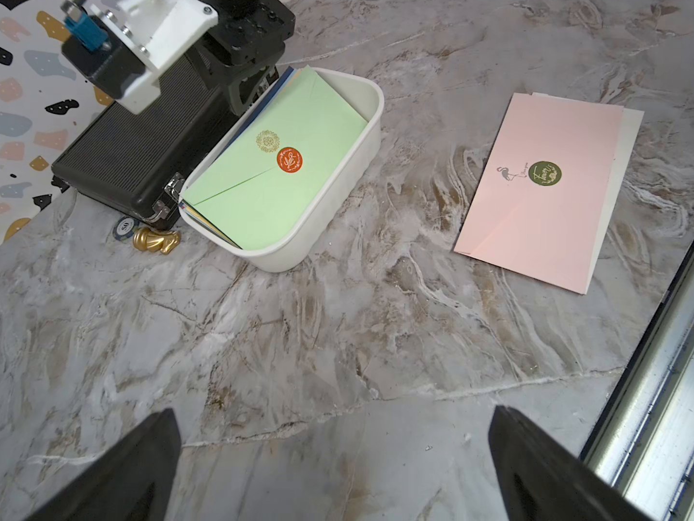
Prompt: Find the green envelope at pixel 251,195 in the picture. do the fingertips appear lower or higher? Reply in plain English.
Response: The fingertips are lower in the picture.

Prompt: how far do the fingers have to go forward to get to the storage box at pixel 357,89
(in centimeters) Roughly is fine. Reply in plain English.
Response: The along-axis distance from the fingertips to the storage box at pixel 357,89 works out to 37 cm.

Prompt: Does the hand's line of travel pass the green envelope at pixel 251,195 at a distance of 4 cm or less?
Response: No

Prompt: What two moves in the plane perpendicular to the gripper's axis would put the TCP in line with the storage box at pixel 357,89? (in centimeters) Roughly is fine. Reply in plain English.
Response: To point right at the storage box at pixel 357,89, I need to shift 3 cm to the right and 6 cm up.

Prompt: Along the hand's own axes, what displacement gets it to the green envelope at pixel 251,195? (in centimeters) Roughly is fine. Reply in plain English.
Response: In the end effector's frame, the offset from the fingertips to the green envelope at pixel 251,195 is 9 cm to the left, 3 cm down and 27 cm forward.

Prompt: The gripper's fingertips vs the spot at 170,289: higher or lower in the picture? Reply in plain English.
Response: In the picture, the gripper's fingertips appear lower than the spot at 170,289.

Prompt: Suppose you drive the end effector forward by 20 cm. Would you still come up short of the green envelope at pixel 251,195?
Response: Yes

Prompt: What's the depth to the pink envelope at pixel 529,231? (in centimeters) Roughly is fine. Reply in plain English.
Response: From the lens, the pink envelope at pixel 529,231 is about 31 cm away.

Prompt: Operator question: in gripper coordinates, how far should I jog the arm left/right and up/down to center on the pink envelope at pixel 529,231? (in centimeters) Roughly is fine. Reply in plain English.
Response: To line the gripper up with the pink envelope at pixel 529,231 in its own frame, it should move 19 cm to the right and 5 cm down.

